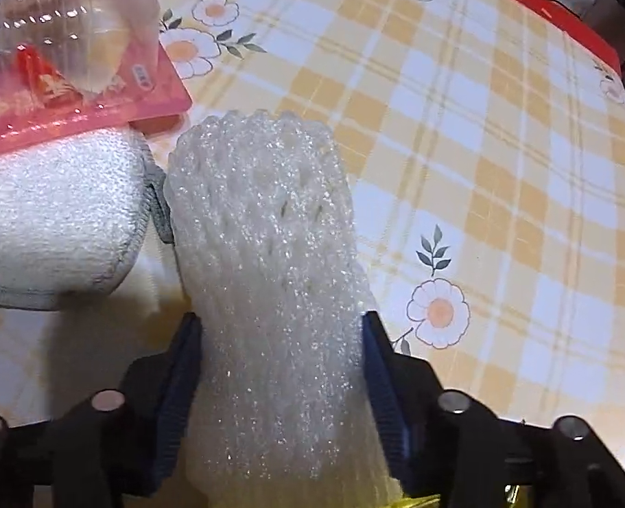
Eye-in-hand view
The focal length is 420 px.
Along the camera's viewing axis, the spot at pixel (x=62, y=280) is 12.9 cm out.
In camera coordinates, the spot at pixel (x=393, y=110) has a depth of 20.6 cm.
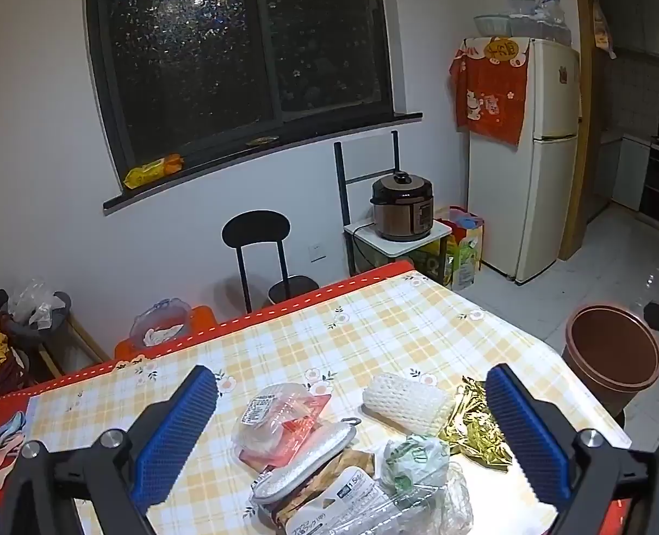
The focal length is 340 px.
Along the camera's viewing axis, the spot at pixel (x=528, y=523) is 26.9 cm out.
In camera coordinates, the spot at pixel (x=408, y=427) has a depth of 42.1 cm.
